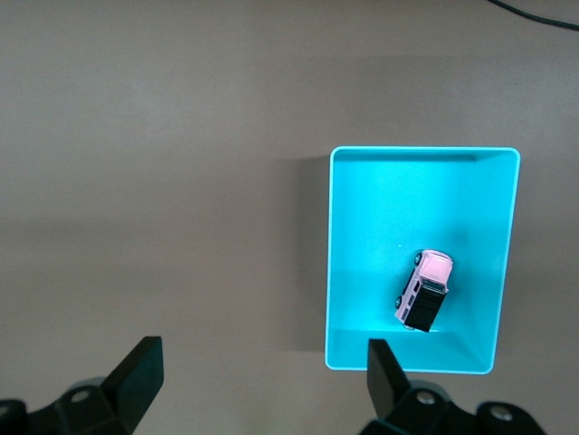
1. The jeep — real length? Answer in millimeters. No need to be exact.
131 millimeters.
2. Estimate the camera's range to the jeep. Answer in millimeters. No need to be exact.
539 millimeters.
